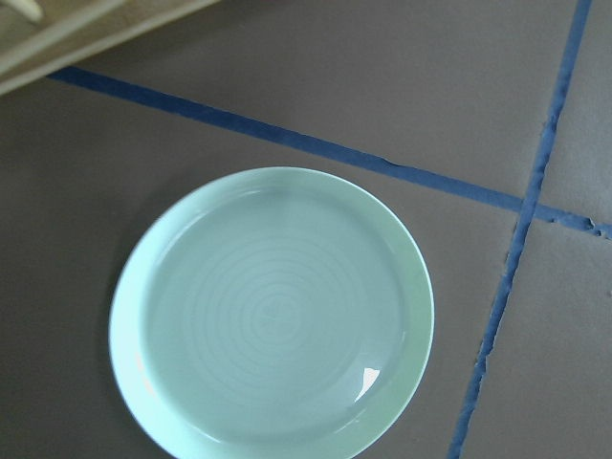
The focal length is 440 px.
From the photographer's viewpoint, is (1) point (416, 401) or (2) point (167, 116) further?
(1) point (416, 401)

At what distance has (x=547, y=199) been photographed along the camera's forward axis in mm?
298

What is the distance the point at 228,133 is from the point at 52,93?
100 mm

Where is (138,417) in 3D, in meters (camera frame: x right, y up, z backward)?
(-0.097, -0.108, -0.256)

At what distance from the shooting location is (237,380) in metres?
0.270

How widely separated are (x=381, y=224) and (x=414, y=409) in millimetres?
129

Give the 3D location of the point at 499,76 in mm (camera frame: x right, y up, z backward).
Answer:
(125, 100, -287)

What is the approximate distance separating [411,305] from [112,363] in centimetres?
18.2

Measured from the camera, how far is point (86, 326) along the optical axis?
0.263 metres

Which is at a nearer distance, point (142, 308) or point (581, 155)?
point (142, 308)

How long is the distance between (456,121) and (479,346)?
15.1 cm

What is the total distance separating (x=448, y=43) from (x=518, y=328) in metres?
0.195

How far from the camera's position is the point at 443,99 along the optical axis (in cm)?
28.4

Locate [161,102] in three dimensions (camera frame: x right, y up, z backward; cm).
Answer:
(-8.5, 7.5, -25.9)

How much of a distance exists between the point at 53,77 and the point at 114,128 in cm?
4.3

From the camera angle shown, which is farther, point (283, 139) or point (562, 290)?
point (562, 290)

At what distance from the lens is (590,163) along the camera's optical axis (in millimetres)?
300

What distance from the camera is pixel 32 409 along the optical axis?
0.263 meters

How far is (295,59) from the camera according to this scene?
0.886 ft

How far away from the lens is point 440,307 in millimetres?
295

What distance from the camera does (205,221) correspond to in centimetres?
25.9
